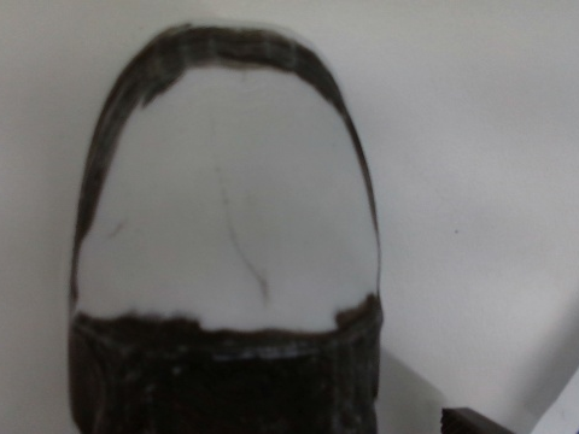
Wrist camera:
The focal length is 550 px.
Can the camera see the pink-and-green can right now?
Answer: No
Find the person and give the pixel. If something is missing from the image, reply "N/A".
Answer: N/A
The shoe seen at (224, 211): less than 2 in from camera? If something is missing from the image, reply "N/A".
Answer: No
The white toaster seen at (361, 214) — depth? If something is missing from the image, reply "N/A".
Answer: N/A
